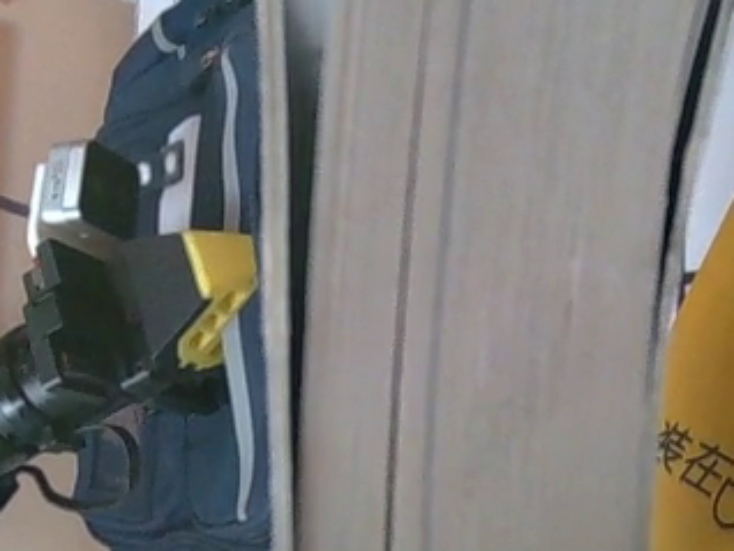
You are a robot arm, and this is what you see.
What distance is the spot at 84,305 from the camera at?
403 millimetres

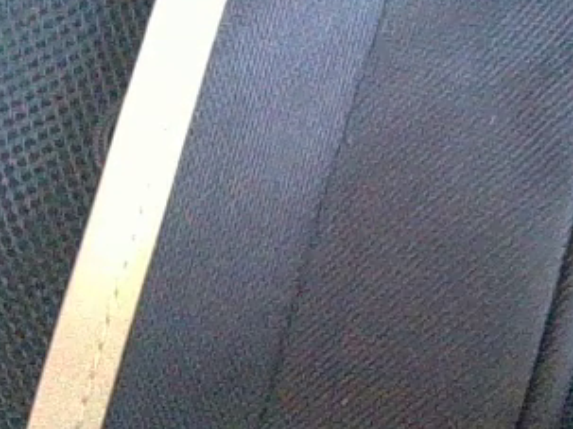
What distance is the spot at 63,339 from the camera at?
96 millimetres

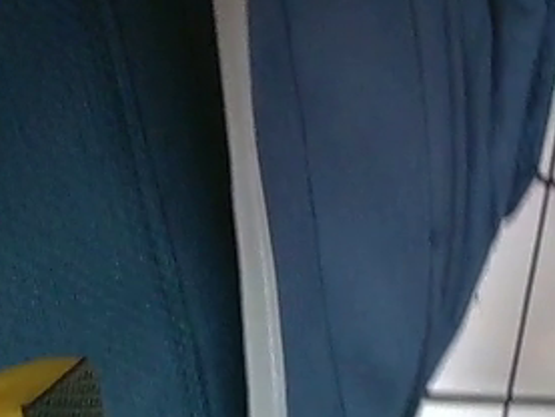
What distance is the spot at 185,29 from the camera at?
140 millimetres

